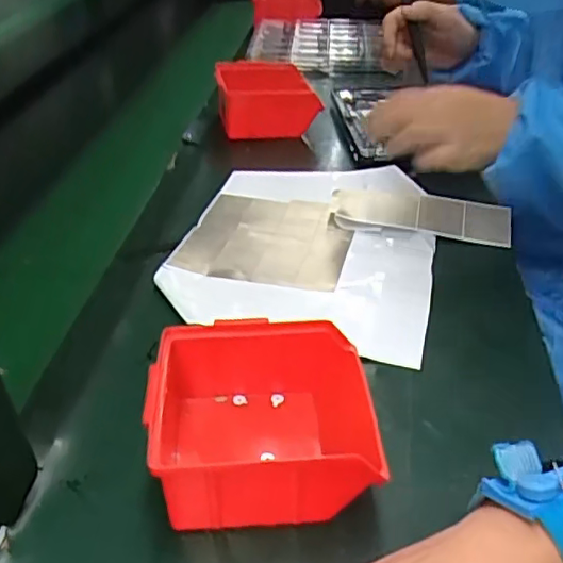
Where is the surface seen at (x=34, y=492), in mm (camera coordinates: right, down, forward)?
(-154, 132, 389)

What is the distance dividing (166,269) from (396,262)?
214 mm

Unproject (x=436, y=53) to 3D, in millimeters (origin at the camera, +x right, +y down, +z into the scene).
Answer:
(183, -268, 767)

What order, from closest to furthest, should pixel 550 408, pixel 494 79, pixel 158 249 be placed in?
pixel 550 408 < pixel 158 249 < pixel 494 79

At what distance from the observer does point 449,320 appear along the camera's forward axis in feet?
1.807

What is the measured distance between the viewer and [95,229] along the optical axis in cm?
115.2

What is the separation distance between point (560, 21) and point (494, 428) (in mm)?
547

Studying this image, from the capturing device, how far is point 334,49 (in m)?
1.090

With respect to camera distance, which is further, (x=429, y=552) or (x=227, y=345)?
(x=227, y=345)

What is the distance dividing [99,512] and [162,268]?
245 mm

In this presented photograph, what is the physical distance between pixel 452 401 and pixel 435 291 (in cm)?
14.1

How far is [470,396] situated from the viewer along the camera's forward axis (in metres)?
0.468

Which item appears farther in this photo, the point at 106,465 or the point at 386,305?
the point at 386,305

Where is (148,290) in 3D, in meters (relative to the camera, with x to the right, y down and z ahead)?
(-0.117, 0.008, 0.559)

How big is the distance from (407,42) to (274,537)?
56.0 centimetres

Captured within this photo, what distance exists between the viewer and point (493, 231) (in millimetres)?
708

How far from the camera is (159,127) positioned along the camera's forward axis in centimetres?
118.6

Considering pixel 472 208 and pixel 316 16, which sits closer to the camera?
pixel 472 208

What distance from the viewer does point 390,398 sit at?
45.2cm

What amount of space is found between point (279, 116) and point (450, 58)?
0.221m

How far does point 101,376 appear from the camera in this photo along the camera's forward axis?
0.492 metres

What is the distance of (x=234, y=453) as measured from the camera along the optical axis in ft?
1.372

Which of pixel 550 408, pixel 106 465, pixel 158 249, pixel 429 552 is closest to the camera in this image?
pixel 429 552
